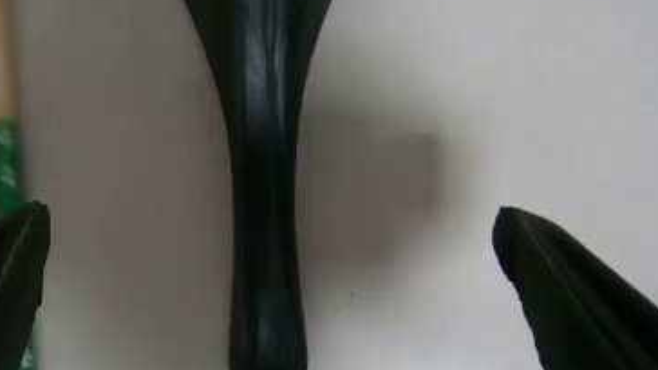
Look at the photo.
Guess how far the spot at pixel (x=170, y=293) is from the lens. That's 174mm.
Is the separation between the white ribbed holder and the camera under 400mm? I don't see the white ribbed holder anywhere in the frame.
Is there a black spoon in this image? Yes.
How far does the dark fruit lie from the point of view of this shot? The camera can't see the dark fruit from here.
